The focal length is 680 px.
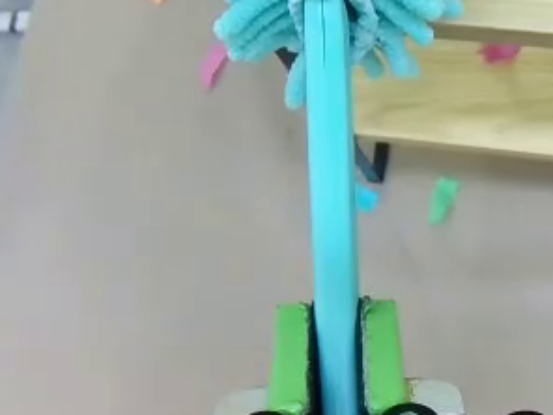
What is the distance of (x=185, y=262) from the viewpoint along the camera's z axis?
60.0 cm

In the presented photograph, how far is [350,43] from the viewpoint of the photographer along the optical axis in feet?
0.514

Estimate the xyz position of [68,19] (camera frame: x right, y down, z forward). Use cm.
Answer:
(-22.2, -19.6, 67.8)

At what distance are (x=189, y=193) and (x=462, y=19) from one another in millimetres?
416

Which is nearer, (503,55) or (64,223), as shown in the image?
(503,55)

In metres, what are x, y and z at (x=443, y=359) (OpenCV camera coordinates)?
(0.134, 0.124, 0.529)

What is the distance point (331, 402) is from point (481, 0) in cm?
15.2

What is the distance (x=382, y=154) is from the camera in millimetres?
566

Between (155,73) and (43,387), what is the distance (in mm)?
324

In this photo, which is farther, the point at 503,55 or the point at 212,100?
the point at 212,100

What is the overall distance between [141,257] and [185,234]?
0.048 metres

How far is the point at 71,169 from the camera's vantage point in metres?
0.647

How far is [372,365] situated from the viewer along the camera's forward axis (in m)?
0.127

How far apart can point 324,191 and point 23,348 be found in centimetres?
57.4

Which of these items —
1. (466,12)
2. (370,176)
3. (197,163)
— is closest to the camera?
(466,12)

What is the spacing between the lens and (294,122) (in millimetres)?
593

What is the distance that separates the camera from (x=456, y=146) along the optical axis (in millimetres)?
396

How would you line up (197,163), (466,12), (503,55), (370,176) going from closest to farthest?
(466,12) → (503,55) → (370,176) → (197,163)

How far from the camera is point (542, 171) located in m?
0.530

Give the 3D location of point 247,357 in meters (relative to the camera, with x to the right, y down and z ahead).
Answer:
(-0.025, 0.129, 0.572)

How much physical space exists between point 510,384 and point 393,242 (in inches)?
5.99

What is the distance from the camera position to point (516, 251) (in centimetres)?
52.6
